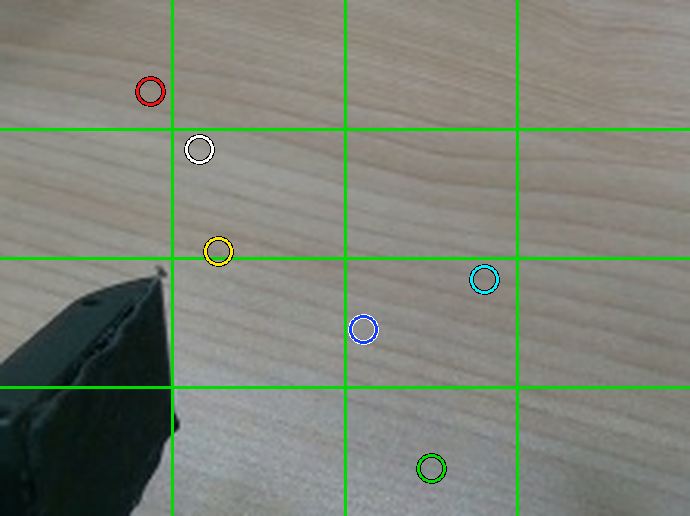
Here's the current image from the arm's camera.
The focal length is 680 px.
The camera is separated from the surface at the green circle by 12.2 centimetres.
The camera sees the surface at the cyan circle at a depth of 14.5 centimetres.
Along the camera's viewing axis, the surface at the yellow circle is 15.2 centimetres out.
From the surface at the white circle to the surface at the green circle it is 9.7 centimetres.
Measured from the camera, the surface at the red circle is 18.3 centimetres away.
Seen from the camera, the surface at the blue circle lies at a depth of 14.0 centimetres.
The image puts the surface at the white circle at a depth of 17.0 centimetres.
